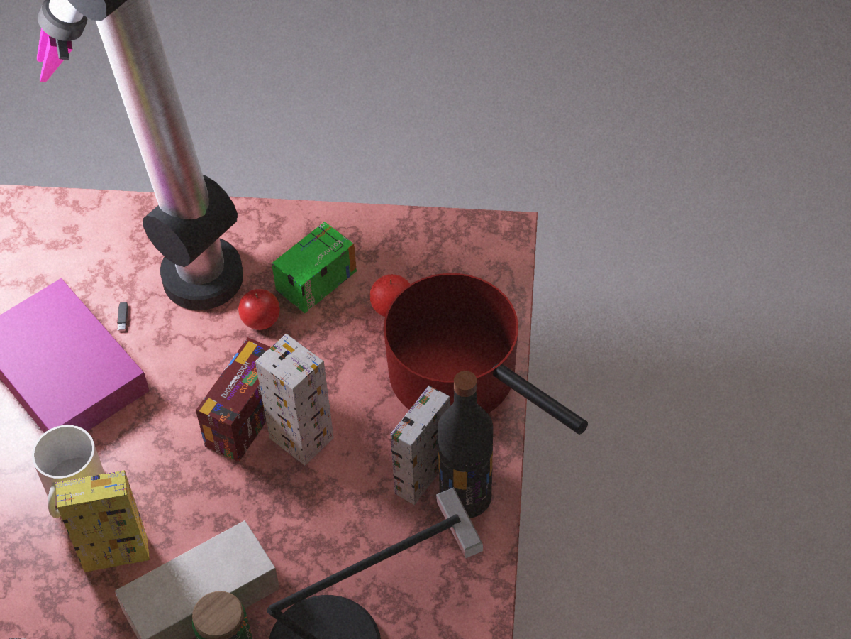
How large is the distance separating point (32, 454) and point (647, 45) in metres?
2.08

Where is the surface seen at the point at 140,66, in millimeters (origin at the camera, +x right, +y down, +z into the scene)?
(-388, -344, 2176)

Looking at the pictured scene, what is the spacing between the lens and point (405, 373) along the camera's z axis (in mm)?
2341

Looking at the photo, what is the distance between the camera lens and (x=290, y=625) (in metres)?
2.08

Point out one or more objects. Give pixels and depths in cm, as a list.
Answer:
- pot [459,339]: 249.2 cm
- bottle [466,447]: 215.7 cm

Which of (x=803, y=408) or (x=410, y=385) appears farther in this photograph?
(x=803, y=408)

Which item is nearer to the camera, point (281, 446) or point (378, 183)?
point (281, 446)

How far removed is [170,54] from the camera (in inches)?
151.64

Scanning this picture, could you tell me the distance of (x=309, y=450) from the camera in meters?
2.35

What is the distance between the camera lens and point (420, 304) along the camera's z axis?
246.6 cm

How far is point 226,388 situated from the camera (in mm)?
2331

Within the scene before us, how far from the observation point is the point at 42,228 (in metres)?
2.65

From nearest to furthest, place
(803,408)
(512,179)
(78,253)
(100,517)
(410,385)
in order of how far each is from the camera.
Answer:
(100,517) < (410,385) < (78,253) < (803,408) < (512,179)

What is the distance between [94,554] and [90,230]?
2.072 ft

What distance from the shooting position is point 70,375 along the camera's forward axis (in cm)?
241.0

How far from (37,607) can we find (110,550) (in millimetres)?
131

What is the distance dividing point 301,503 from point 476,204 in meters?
1.36

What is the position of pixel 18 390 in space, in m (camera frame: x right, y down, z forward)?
(-0.610, 0.107, 2.396)
